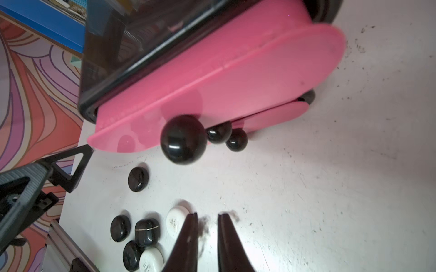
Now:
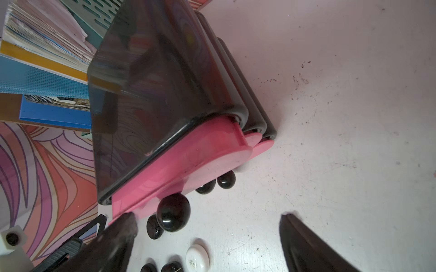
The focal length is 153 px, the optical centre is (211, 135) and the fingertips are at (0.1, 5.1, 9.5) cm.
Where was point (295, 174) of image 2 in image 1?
[317, 154]
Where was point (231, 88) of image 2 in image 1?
out of view
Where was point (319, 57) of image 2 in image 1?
[388, 23]
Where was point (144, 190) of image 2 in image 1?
[149, 96]
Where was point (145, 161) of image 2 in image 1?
[168, 43]
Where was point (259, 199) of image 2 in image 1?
[266, 172]
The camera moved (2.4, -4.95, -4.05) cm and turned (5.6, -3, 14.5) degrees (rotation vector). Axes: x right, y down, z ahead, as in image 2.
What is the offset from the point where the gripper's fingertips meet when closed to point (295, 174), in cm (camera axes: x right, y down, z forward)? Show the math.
In image 1: (317, 154)
Lens distortion: small
Corrected for the turn = (317, 154) rotated by (-5.6, 3, -14.5) degrees = (334, 141)
Shift in x = 334 - 295 = 39 px
Pixels from centre = 334 - 211 = 123 px
Depth = (focal length * move right - pixels from centre * move ahead) / shift = (153 * 2.4 - 123 * (-4.05)) / 39 = (367.2 - (-498.15)) / 39 = 865.35 / 39 = 22.2 cm
Right of the camera: about 12.3 cm
Down from the camera: about 5.3 cm
Offset = (right, down, depth) - fingertips = (12.3, 5.3, 22.2) - (0.1, 5.1, 9.5) = (12.2, 0.2, 12.7) cm
Would closing now pinch that exact spot? no
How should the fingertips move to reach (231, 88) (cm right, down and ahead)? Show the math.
In image 1: out of view, so can't triangulate
Estimated depth: about 11.8 cm
Right of the camera: about 1.6 cm
Down from the camera: about -3.4 cm
Offset = (right, down, depth) - fingertips = (1.6, -3.4, 11.8) - (0.1, 5.1, 9.5) = (1.5, -8.5, 2.3) cm
Would closing now pinch that exact spot? no
